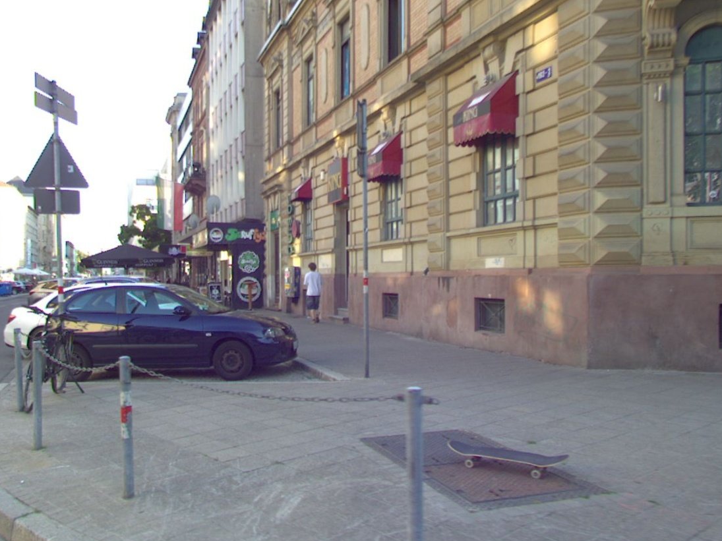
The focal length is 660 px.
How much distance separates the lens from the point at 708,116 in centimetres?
899

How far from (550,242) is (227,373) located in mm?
5070

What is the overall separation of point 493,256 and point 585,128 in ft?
9.04

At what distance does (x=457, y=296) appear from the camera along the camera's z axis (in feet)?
40.0

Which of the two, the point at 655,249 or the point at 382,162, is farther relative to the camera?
the point at 382,162

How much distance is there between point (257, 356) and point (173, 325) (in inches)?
50.3

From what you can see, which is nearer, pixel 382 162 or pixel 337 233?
pixel 382 162

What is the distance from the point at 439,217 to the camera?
12.8m

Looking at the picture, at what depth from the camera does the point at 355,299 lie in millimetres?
17243

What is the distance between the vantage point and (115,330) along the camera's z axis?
359 inches

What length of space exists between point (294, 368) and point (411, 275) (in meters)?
4.81

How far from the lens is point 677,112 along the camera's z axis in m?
8.93

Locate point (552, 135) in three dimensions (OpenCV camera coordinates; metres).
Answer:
(2.74, -1.89, 9.98)

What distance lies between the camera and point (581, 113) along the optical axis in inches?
366

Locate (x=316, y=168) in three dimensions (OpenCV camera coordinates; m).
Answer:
(-1.44, -3.10, 20.61)

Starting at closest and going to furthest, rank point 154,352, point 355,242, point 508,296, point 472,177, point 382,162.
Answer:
1. point 154,352
2. point 508,296
3. point 472,177
4. point 382,162
5. point 355,242

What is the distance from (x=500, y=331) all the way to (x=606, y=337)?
7.22ft

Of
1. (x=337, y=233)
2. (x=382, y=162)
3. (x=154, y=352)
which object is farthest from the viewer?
(x=337, y=233)

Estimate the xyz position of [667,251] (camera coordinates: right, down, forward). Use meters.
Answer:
(3.82, -0.23, 8.89)

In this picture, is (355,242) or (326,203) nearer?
(355,242)

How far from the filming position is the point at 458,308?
12.1m

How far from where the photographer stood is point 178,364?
30.2 feet

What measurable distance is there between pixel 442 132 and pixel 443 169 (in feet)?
2.24
